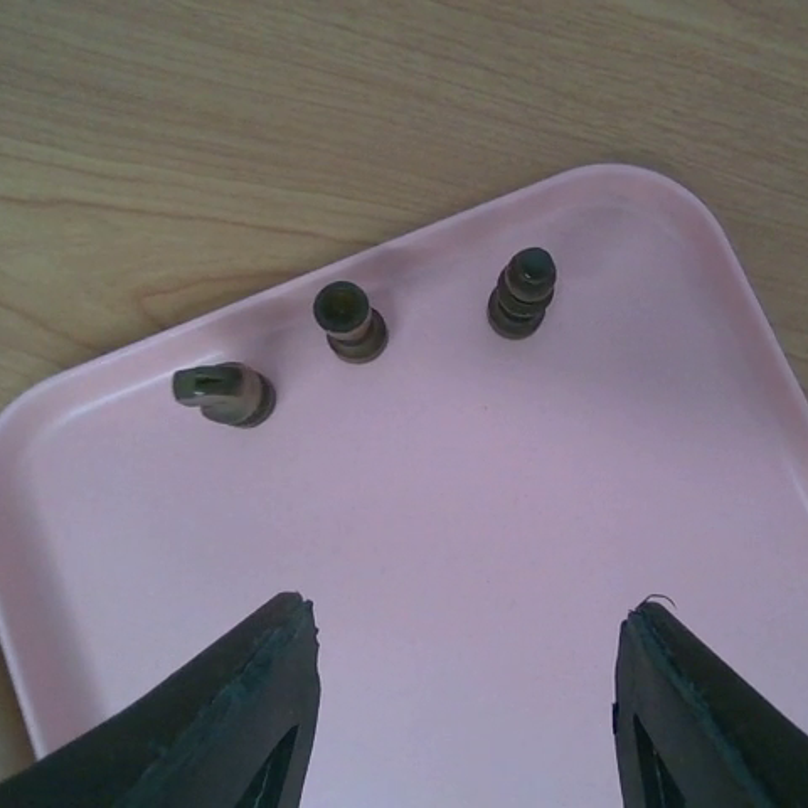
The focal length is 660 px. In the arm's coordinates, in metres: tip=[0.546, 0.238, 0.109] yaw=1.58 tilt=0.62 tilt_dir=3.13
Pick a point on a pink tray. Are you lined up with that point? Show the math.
Pink tray: at (473, 495)
Where the gripper would land if lowered vertically: (468, 578)
Error right in the image ≈ 0.001 m
Error up in the image ≈ 0.023 m
Image right, in the arm's axes = (cos(yaw), sin(yaw)) = (cos(1.58), sin(1.58)) = (-0.009, 1.000)
Image up, in the arm's axes = (-sin(yaw), cos(yaw)) = (-1.000, -0.009)
Move = error right × image right + error up × image up = 0.001 × (-0.009, 1.000) + 0.023 × (-1.000, -0.009) = (-0.023, 0.001) m
New position = tip + move = (0.546, 0.238) + (-0.023, 0.001) = (0.523, 0.239) m
Distance to move = √((-0.023)² + 0.001²) = 0.023 m
Lined up (within 0.02 m)? 0.023 ≥ 0.02, so no
